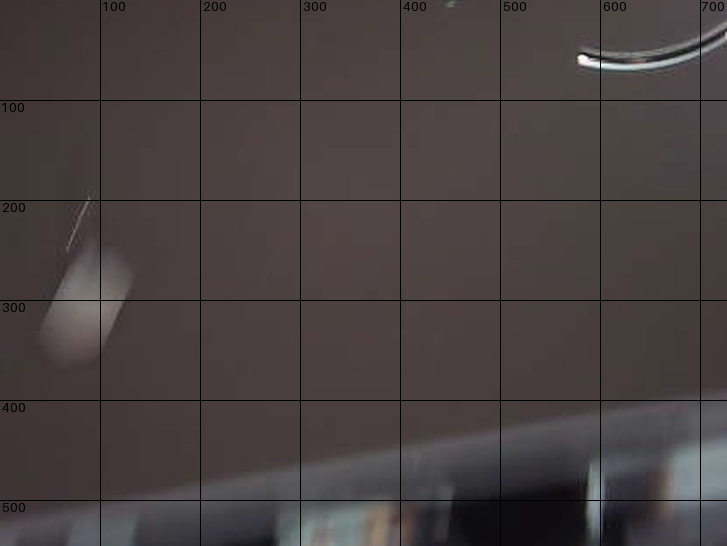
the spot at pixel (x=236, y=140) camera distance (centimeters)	40.1
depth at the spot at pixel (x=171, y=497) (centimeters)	33.2
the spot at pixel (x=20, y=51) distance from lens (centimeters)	40.4
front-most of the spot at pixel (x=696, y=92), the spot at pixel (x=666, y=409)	spot at pixel (x=666, y=409)
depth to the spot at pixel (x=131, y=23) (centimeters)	42.1
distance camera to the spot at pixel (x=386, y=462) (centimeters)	35.2
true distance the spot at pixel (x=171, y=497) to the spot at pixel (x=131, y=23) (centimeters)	24.6
